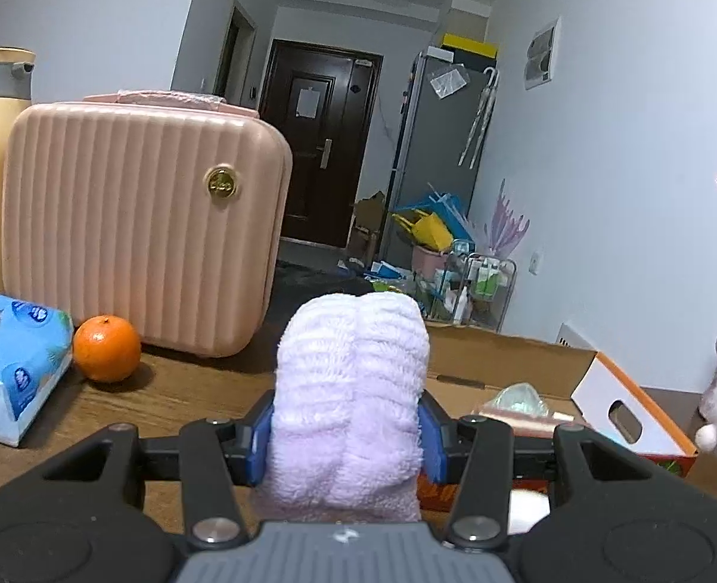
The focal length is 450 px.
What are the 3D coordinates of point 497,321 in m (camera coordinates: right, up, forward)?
(0.672, -0.145, 2.077)

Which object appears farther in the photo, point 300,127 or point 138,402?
point 300,127

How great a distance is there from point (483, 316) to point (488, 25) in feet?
8.06

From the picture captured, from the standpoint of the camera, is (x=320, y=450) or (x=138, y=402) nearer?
(x=320, y=450)

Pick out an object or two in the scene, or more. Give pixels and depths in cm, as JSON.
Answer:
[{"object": "red cardboard box", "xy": [624, 417], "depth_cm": 38.3}, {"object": "rolled lilac towel", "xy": [350, 399], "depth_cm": 12.8}]

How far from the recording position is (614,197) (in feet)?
4.08

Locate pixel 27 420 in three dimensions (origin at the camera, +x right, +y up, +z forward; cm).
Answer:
(-23.6, -9.3, 24.5)

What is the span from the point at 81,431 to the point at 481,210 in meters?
2.68

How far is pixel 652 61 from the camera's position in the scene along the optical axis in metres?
1.02

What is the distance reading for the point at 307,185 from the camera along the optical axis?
458.6 cm

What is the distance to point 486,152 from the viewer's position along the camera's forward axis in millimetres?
2727

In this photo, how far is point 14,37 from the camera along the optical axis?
2007 millimetres

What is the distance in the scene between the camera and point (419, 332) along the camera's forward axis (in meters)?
0.15

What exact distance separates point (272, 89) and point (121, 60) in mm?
2286

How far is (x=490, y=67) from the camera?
8.782 feet

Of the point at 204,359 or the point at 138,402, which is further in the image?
the point at 204,359

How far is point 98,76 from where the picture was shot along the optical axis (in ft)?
7.12

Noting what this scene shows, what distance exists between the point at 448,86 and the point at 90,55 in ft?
7.66
